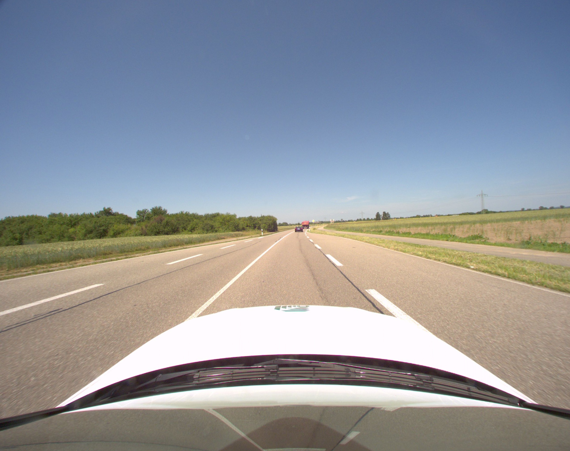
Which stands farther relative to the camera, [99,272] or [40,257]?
[40,257]

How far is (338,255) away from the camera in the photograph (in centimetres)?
1050

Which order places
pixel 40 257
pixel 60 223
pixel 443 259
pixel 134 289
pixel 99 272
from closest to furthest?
pixel 134 289, pixel 99 272, pixel 443 259, pixel 40 257, pixel 60 223

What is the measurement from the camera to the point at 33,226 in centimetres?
5532

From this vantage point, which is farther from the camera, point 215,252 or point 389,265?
point 215,252

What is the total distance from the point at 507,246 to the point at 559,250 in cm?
220

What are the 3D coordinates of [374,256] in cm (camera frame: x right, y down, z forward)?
(399, 148, 998)

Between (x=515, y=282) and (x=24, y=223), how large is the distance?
90.9 m

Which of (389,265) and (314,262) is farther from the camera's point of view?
(314,262)

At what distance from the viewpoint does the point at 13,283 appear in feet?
20.2

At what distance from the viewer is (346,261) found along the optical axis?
352 inches

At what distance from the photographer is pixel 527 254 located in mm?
9158

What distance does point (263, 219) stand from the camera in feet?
239

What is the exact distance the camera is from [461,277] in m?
5.88

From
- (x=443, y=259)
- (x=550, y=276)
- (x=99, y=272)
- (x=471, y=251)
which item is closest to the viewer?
(x=550, y=276)

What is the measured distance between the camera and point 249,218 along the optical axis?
63.7 meters

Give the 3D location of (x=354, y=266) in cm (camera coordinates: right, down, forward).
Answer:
(239, 151, 776)

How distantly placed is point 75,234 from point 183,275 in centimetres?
6884

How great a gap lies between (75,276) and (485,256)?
15214mm

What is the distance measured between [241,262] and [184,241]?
2311 cm

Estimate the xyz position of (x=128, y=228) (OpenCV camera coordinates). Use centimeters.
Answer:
(-4191, 104, 5588)

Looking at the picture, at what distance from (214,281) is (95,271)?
5171mm

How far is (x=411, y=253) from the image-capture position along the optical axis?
1044 centimetres
